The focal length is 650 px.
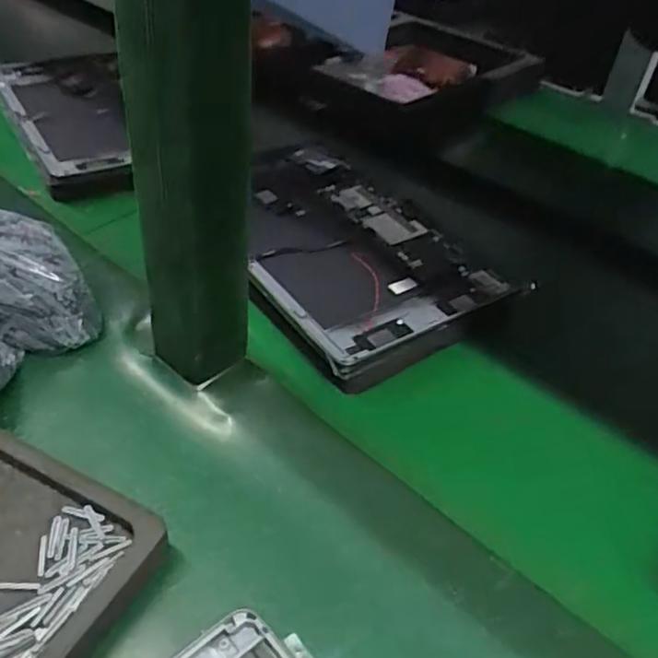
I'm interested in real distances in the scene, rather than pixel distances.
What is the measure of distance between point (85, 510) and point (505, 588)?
20.7cm

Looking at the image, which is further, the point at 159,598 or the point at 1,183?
the point at 1,183

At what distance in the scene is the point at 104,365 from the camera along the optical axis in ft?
1.34

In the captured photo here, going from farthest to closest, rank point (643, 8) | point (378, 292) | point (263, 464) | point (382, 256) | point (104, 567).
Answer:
point (643, 8), point (382, 256), point (378, 292), point (263, 464), point (104, 567)

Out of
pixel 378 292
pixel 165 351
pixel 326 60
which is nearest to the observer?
pixel 165 351

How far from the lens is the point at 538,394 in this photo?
44.2 centimetres

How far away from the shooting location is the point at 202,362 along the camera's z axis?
1.300 feet

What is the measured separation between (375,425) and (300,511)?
3.52 inches

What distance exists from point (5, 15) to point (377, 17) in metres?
0.68

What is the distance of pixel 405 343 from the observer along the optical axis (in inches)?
16.56

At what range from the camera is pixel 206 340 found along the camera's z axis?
387 millimetres

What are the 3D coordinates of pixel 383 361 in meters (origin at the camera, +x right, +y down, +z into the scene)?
(0.035, 0.021, 0.415)

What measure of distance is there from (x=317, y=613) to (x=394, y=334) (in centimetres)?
18.4

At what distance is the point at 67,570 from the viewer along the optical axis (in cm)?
29.6

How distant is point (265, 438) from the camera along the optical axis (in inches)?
14.43

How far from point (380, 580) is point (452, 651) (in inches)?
1.73

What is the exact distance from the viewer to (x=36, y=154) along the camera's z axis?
22.64 inches

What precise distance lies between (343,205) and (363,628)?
339mm

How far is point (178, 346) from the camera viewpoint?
1.278 ft

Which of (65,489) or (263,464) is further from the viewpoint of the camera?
(263,464)

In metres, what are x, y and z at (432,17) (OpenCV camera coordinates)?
(0.147, -0.440, 0.925)

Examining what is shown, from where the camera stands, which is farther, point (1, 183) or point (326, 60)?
point (326, 60)

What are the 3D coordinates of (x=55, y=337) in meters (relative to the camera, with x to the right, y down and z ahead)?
(-0.169, 0.005, 0.403)
